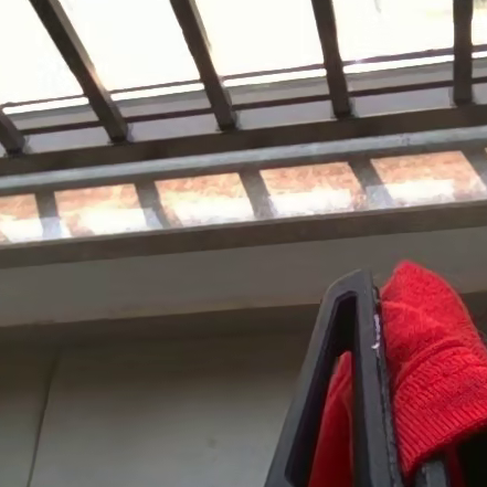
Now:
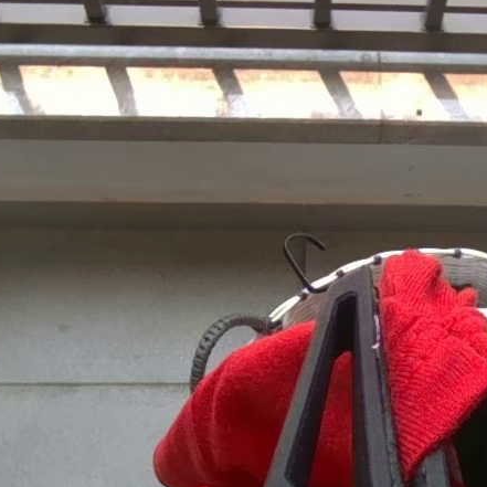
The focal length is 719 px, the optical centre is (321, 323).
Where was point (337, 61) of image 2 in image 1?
[481, 137]
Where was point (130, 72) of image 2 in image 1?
[264, 174]
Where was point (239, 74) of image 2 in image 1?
[376, 164]
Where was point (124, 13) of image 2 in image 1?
[255, 117]
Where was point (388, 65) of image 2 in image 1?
out of view
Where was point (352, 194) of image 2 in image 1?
out of view
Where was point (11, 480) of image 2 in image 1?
out of view
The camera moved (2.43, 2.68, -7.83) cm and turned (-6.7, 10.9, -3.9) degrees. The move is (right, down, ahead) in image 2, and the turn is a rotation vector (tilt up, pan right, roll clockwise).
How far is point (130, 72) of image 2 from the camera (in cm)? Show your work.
In image 1: (264, 174)
Lens distortion: small
Without the rotation = (264, 174) rotated by (6.7, -10.9, 3.9) degrees = (132, 68)
Parallax in y = 68 - 72 = -4 px, too small to triangulate
Estimated depth ≈ 85.0 cm
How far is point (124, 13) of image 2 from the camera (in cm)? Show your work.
In image 1: (255, 117)
Lens distortion: small
Without the rotation = (255, 117) rotated by (6.7, -10.9, 3.9) degrees = (125, 4)
Parallax in y = 4 - 13 = -9 px, too small to triangulate
Estimated depth ≈ 81.3 cm
